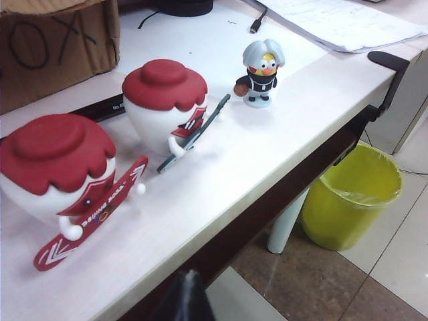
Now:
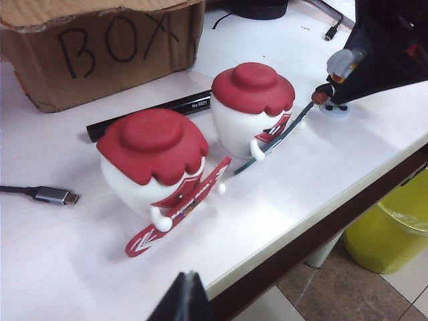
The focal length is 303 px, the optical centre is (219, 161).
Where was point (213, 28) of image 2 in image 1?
[139, 28]
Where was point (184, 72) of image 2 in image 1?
[107, 74]
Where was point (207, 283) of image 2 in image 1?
[129, 285]
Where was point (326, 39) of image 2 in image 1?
[251, 32]
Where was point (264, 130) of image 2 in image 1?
[179, 126]
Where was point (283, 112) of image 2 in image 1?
[195, 106]
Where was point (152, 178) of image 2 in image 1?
[50, 187]
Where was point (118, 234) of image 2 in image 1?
[32, 249]
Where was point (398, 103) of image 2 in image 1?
[317, 88]
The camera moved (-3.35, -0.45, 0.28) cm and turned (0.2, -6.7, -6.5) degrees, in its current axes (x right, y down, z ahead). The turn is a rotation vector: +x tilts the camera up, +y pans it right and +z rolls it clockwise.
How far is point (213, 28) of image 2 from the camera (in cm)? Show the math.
Same point in image 1: (139, 28)
Lens distortion: small
Corrected for the turn = (139, 28) rotated by (-0.2, 6.7, 6.5) degrees = (191, 26)
Disparity in x = 191 - 213 = -22 px
Pixels from centre = 191 - 219 = -28 px
Depth = (focal length * move right - pixels from centre * move ahead) / disparity = (303 * (-3.35) - (-28) * 0.28) / (-22) = (-1015.05 - (-7.84)) / (-22) = -1007.21 / (-22) = 45.8 cm
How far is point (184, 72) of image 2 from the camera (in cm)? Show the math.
Same point in image 1: (107, 74)
Lens distortion: small
Corrected for the turn = (107, 74) rotated by (-0.2, 6.7, 6.5) degrees = (156, 68)
Disparity in x = 156 - 184 = -28 px
Pixels from centre = 156 - 219 = -63 px
Depth = (focal length * move right - pixels from centre * move ahead) / disparity = (303 * (-3.35) - (-63) * 0.28) / (-28) = (-1015.05 - (-17.64)) / (-28) = -997.41 / (-28) = 35.6 cm
